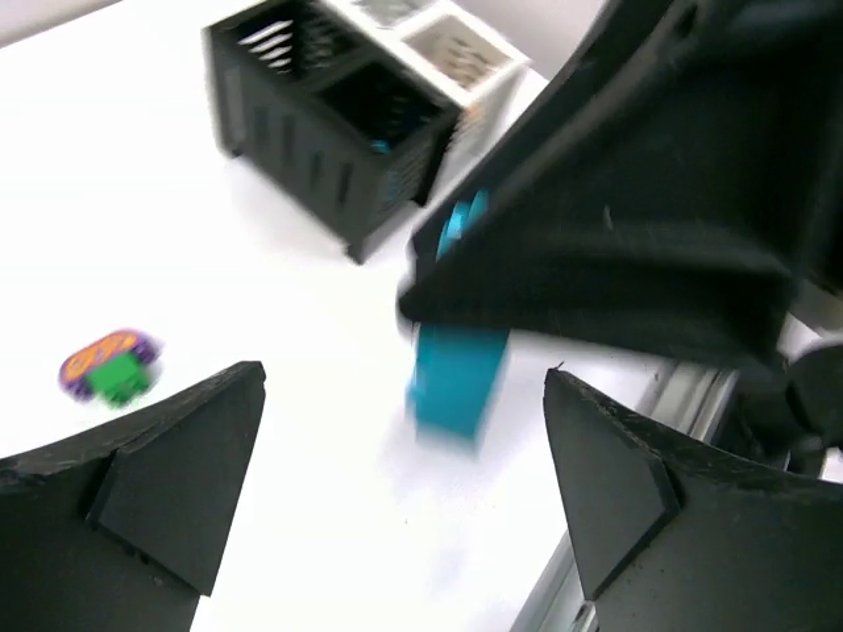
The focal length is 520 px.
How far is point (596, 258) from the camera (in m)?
0.11
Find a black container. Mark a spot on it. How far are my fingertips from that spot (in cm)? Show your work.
Where the fingertips would meet: pixel (400, 378), depth ≈ 14.9 cm
Black container: pixel (314, 102), depth ≈ 38.8 cm
Ahead = object depth − fingertip depth = 38.8 − 14.9 = 23.9 cm
Right of the fingertips ≈ -7.5 cm
Down from the fingertips ≈ -18.1 cm
Distance = √(ahead² + right² + down²) = √(23.9² + (-7.5)² + (-18.1)²) = 30.9 cm
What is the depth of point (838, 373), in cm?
40.9
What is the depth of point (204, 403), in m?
0.11
